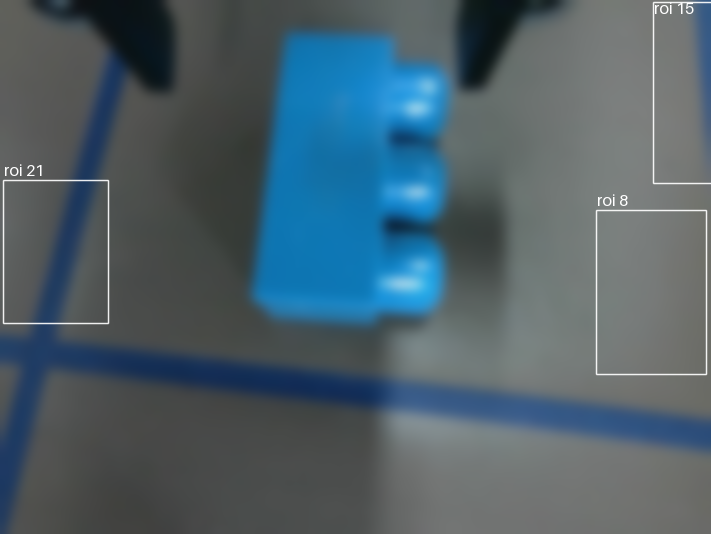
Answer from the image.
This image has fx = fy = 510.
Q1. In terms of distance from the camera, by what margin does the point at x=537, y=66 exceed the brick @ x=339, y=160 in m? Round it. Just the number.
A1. 0.05

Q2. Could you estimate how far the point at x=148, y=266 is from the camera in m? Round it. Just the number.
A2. 0.19

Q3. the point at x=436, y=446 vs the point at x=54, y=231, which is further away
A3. point at x=54, y=231

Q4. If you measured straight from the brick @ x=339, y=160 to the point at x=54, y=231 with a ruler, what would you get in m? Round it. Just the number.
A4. 0.12

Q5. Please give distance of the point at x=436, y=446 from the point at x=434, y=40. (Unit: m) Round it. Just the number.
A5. 0.16

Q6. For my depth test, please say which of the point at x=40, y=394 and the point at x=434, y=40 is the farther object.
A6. point at x=434, y=40

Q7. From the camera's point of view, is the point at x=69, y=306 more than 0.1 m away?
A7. Yep.

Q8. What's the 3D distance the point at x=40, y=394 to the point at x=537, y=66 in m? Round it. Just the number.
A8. 0.22

